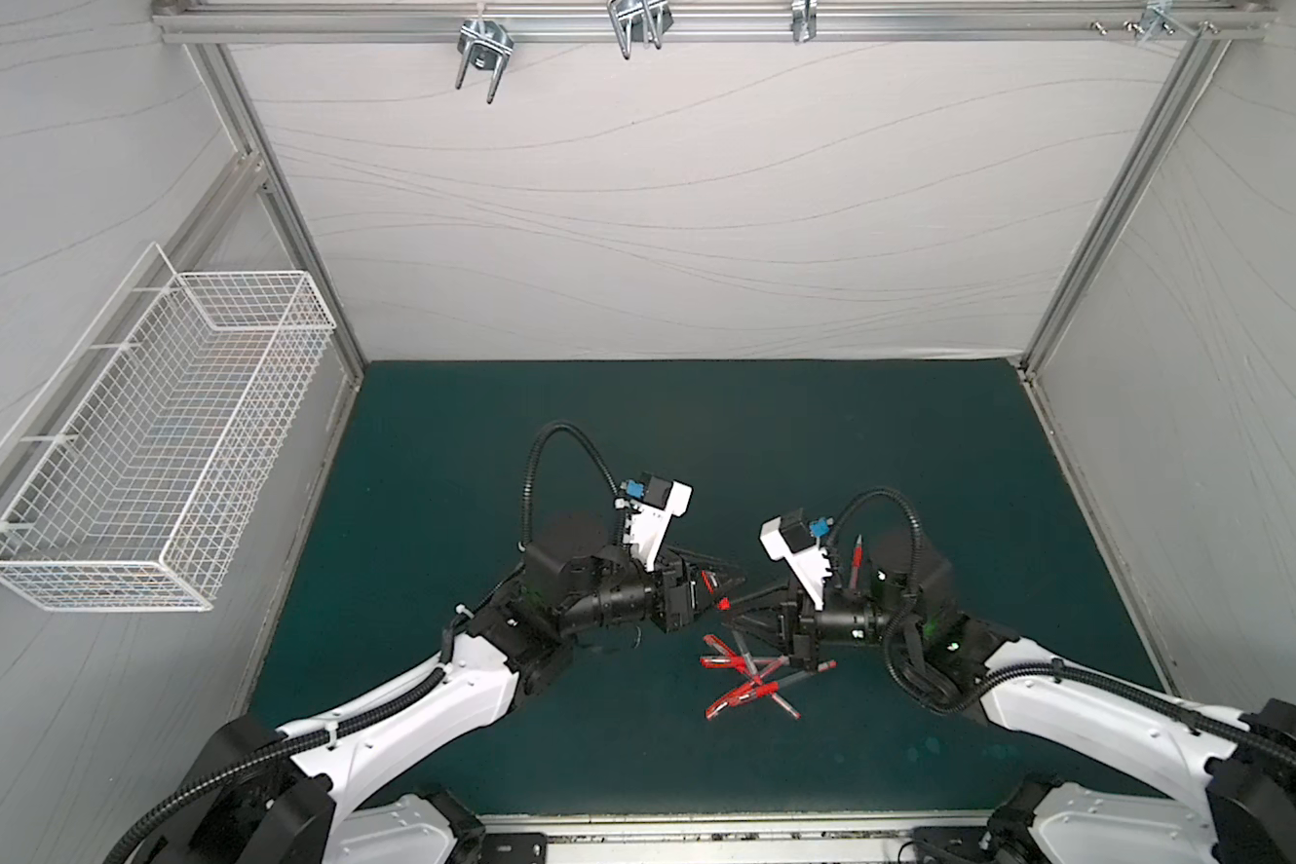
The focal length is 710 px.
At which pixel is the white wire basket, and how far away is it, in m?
(129, 482), 0.690 m
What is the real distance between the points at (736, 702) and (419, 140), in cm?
82.6
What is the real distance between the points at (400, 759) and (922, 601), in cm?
43.4
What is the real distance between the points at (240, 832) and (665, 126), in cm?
85.5
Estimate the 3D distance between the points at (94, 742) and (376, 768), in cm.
43.1
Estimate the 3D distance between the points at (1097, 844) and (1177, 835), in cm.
8.2
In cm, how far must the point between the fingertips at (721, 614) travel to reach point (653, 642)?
8.4
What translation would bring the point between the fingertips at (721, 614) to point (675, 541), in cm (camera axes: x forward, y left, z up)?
-5.5, 4.9, 8.6
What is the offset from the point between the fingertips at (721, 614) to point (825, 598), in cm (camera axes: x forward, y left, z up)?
-4.5, -10.0, 2.7
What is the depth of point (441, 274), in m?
1.129
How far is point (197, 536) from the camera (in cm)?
59.0
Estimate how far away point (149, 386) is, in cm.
73.3
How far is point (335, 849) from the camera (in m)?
0.503
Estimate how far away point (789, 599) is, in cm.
70.2
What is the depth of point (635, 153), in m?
0.953
